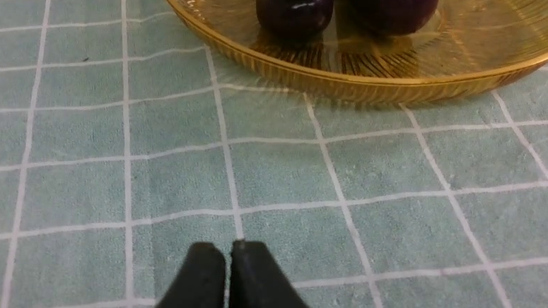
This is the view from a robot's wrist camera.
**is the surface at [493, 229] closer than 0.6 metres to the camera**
yes

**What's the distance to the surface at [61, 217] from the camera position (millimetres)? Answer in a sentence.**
The surface at [61, 217] has a depth from the camera of 271 millimetres.

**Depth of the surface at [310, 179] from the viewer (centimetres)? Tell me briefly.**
The surface at [310, 179] is at a depth of 29.4 centimetres.

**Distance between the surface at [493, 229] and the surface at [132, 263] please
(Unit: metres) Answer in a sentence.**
The segment joining the surface at [493, 229] and the surface at [132, 263] has a length of 0.152 metres.

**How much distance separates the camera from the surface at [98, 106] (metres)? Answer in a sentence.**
The surface at [98, 106] appears at a camera distance of 0.325 metres.

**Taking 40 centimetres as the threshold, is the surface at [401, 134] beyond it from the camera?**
no

